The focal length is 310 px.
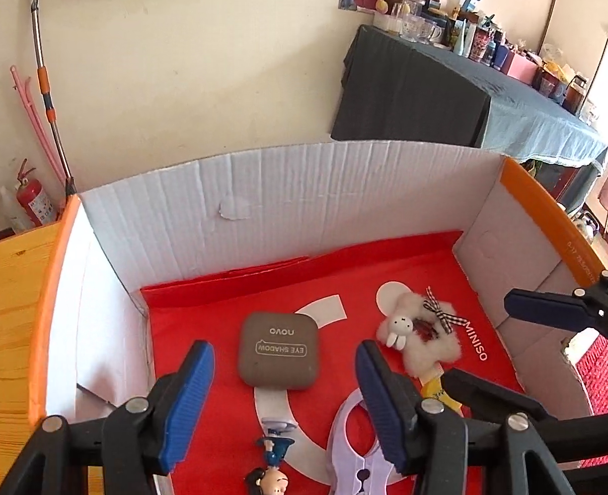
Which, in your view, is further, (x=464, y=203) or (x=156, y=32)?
(x=156, y=32)

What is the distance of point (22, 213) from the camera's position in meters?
0.89

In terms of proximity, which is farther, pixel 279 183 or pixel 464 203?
pixel 464 203

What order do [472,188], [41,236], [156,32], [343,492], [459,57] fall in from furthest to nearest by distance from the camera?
[459,57] > [156,32] > [41,236] > [472,188] > [343,492]

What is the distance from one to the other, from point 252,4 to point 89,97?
654mm

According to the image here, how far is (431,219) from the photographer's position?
0.731 ft

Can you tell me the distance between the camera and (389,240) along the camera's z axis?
0.23m

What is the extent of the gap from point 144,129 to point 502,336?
1228 mm

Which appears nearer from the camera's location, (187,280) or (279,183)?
(279,183)

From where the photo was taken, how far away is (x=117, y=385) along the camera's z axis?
11.9 centimetres

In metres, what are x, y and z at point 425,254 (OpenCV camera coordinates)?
(0.105, 0.005, 0.251)

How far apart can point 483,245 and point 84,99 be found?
3.984 ft

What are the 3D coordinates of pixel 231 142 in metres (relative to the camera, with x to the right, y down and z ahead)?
(-0.295, -0.436, 1.205)

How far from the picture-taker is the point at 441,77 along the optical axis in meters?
0.69

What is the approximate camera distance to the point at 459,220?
23.3 centimetres

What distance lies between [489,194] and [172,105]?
3.634 ft

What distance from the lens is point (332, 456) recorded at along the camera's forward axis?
0.13 metres

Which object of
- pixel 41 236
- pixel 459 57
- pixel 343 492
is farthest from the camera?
pixel 459 57

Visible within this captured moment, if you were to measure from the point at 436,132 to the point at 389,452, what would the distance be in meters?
0.88

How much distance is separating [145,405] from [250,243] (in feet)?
0.42

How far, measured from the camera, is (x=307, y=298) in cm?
21.9

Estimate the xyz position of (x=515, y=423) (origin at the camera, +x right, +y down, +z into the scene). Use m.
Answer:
(0.062, 0.048, 0.062)

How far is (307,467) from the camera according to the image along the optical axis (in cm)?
14.5
